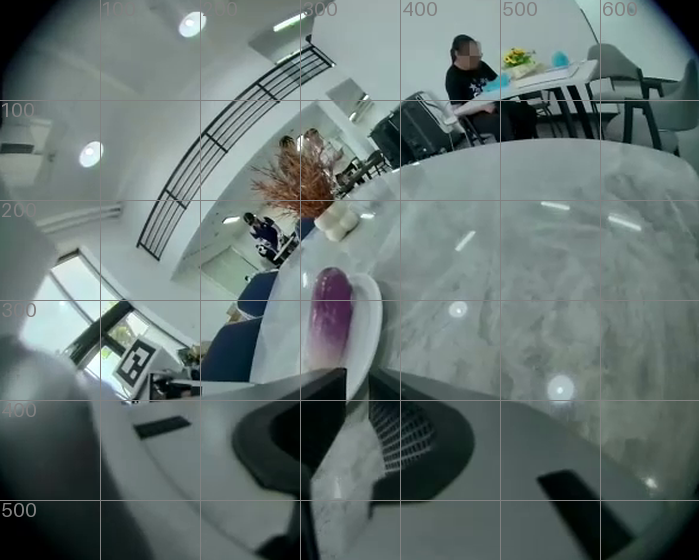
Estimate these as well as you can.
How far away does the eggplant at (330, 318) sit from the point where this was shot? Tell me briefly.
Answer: Along the camera's viewing axis, the eggplant at (330, 318) is 0.189m out.
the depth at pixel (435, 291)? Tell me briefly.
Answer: Along the camera's viewing axis, pixel (435, 291) is 0.150m out.
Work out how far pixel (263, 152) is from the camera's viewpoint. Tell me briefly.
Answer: Pixel (263, 152) sits 3.231m from the camera.
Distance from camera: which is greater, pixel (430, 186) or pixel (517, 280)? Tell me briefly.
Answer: Between pixel (430, 186) and pixel (517, 280), the object deeper in the scene is pixel (430, 186).
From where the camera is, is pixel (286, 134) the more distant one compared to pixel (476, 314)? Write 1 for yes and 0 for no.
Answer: 1
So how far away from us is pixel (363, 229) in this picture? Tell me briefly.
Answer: Pixel (363, 229) lies at roughly 0.380m from the camera.
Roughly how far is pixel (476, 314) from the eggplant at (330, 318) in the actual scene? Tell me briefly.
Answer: The 3D distance between pixel (476, 314) and the eggplant at (330, 318) comes to 0.137m.
